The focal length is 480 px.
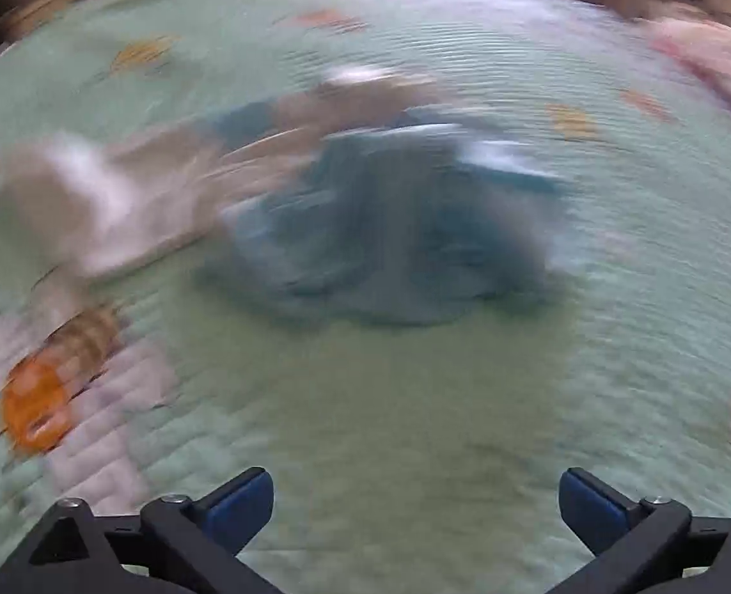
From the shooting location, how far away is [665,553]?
6.4 cm

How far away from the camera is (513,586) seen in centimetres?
20.7

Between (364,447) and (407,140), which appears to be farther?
(407,140)

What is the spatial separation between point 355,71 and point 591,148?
303mm

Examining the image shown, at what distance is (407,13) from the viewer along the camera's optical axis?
30.08 inches

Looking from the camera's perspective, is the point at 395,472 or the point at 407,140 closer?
the point at 395,472

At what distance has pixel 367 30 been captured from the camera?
0.661 m

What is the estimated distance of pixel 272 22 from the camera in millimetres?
639

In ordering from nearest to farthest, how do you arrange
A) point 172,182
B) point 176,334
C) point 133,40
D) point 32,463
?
point 32,463
point 176,334
point 172,182
point 133,40

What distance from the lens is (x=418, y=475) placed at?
243 mm

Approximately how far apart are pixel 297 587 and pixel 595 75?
2.946 ft

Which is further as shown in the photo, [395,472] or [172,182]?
[172,182]

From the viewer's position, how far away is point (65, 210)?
0.313 meters

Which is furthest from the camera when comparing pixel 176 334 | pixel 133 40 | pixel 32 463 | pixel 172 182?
pixel 133 40

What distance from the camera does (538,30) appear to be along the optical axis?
87.7cm

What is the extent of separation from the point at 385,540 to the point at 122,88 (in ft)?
1.743

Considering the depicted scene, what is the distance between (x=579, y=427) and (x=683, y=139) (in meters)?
0.656

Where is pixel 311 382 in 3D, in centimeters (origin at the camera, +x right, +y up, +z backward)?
(-3.1, -4.8, -26.9)

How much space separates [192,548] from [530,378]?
260 millimetres

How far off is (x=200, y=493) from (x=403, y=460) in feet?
0.361

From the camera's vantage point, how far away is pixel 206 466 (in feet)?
0.743

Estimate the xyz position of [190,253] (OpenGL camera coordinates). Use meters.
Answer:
(-0.123, 0.033, -0.321)

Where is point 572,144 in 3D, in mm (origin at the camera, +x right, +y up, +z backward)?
(242, 191, -521)
